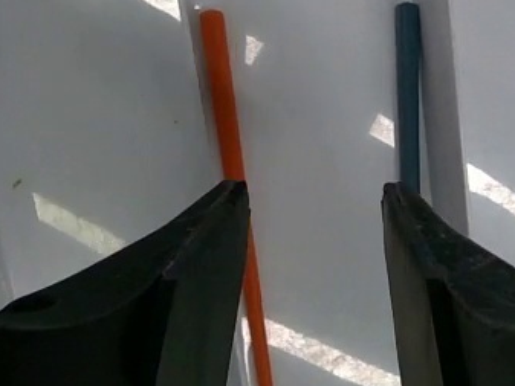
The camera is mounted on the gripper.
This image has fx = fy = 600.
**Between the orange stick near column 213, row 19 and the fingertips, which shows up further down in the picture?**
the fingertips

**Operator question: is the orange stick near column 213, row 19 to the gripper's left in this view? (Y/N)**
Y

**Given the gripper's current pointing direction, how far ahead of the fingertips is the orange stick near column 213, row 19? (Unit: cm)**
7.0 cm

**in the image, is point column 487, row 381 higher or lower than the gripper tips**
lower

